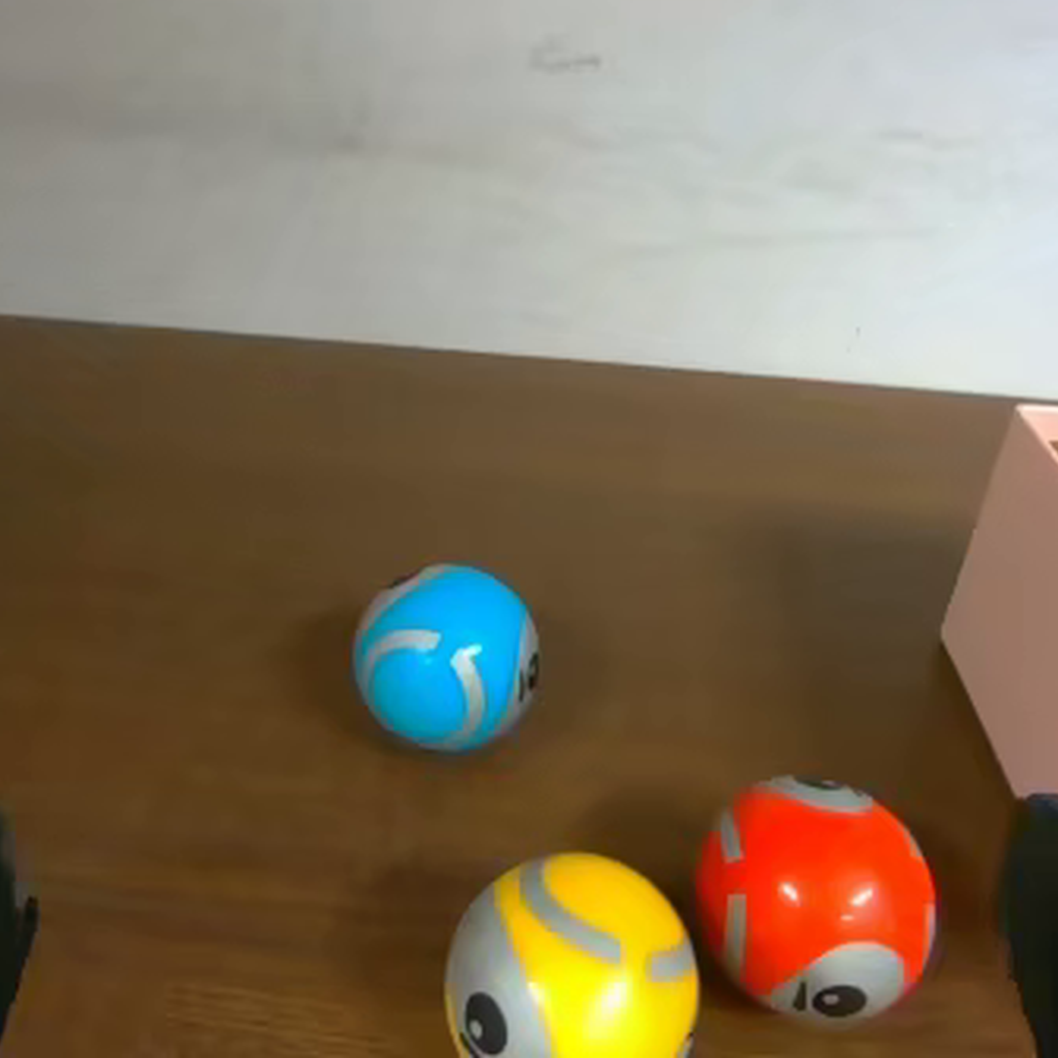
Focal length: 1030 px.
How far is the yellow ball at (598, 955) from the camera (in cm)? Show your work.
Real span ≈ 5.5 cm
Edges: (451, 955), (691, 955)
Span in the image = 691 − 451 = 240 px
Distance from the camera = focal length × real span ÷ span in the image = 1030 × 5.5 ÷ 240 = 23.6 cm
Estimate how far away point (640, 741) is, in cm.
35.4
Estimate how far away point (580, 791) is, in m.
0.332
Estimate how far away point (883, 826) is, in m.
0.257
